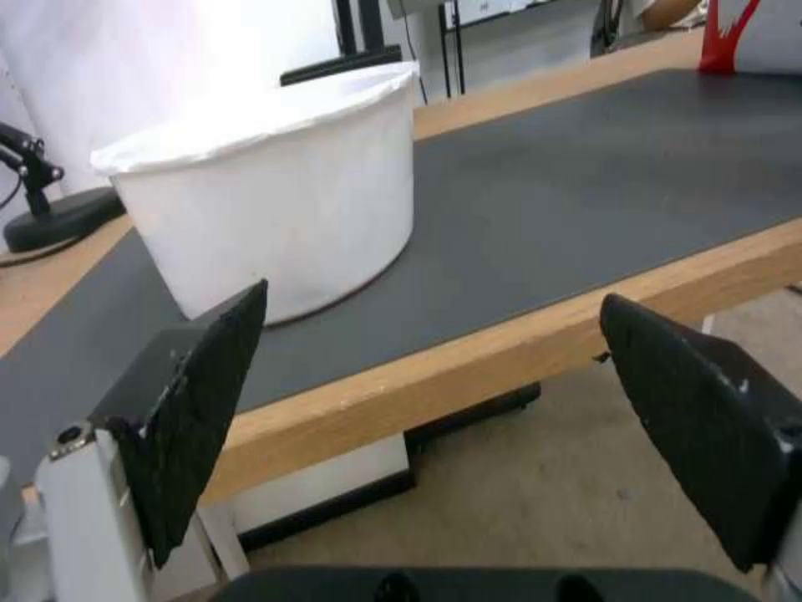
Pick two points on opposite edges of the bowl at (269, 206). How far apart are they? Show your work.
Real size ≈ 18.4 cm
Edges: (148, 250), (412, 155)
Size in the image = √((412 - 148)² + (250 - 155)²) = 281 px
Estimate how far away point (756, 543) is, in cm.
7.5
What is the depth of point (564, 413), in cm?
125.6
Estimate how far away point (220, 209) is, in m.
0.229
